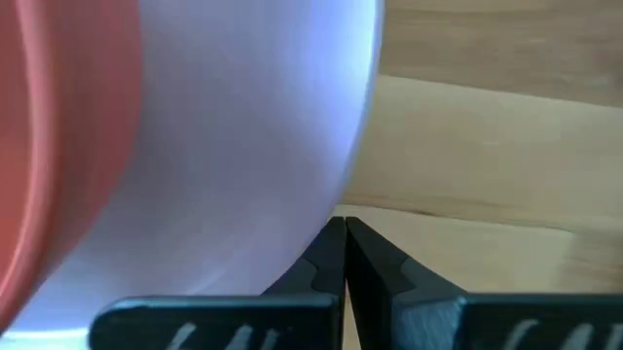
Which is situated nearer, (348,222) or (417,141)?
(348,222)

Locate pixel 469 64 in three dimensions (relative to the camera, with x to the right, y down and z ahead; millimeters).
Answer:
(57, -41, 117)

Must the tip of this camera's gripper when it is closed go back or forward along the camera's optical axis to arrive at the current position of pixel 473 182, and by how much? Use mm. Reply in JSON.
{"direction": "forward", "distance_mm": 23}

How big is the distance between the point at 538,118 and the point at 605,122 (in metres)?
0.028

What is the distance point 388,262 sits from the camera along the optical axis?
0.235ft

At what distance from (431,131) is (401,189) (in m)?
0.026

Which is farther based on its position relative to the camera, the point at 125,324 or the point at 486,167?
the point at 486,167

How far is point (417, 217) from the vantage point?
0.136 meters

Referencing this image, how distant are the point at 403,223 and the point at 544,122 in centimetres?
6.9

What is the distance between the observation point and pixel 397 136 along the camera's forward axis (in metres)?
0.125

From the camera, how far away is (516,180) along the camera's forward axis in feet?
0.433

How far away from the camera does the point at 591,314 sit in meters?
0.035

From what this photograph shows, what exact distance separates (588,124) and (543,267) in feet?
0.221

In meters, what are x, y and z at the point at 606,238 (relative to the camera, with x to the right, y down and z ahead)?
(0.132, 0.029, 0.142)

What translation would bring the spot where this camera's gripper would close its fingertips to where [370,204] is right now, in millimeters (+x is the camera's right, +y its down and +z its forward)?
(12, -6, 24)

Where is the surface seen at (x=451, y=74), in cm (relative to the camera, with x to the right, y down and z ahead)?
(5.0, -3.8, 11.8)

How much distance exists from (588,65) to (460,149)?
0.055m

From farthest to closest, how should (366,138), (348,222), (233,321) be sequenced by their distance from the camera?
(366,138) > (348,222) > (233,321)

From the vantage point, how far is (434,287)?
6.1cm

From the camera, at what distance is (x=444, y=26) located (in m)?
0.112

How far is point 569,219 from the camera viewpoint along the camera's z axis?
0.455ft

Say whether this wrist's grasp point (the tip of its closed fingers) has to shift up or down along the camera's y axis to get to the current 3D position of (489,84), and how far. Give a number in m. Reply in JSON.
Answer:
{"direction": "up", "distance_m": 0.053}

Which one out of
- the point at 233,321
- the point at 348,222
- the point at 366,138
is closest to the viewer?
the point at 233,321

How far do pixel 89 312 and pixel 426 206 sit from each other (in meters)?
0.153

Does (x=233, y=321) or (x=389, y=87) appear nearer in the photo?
(x=233, y=321)

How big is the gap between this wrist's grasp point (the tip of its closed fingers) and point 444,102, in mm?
61

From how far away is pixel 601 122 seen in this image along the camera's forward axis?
125mm
